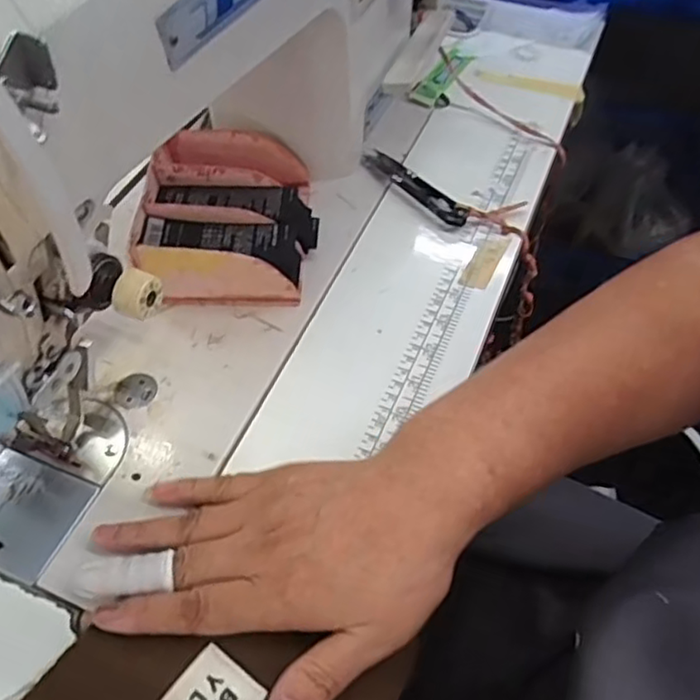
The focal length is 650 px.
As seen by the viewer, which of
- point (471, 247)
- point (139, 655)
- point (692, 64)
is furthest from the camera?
point (692, 64)

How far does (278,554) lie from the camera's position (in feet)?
0.97

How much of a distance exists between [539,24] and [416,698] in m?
0.61

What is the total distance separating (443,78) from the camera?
57.0 centimetres

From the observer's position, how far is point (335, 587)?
0.28m

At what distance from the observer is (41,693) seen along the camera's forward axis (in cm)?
28.7

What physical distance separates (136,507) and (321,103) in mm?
297

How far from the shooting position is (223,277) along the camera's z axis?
1.337ft

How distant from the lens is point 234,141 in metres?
0.46

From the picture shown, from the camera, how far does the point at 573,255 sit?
1.02m

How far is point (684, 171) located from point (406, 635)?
118.4 centimetres

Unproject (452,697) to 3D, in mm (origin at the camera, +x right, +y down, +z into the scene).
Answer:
(77, 262, 493)

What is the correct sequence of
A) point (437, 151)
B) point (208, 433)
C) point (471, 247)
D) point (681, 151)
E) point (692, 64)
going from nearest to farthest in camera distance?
point (208, 433) < point (471, 247) < point (437, 151) < point (692, 64) < point (681, 151)

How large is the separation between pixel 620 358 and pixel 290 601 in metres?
0.20

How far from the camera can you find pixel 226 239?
41.3 centimetres

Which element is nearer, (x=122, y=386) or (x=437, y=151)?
(x=122, y=386)

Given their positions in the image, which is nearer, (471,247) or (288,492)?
(288,492)

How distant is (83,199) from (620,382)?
0.850 feet

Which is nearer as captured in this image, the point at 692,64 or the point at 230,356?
the point at 230,356

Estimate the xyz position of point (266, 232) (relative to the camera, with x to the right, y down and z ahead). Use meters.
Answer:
(-0.053, -0.075, 0.416)

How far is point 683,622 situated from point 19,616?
298 millimetres

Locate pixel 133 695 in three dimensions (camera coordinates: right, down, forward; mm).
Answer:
(-94, 150, 284)

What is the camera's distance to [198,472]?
14.05 inches
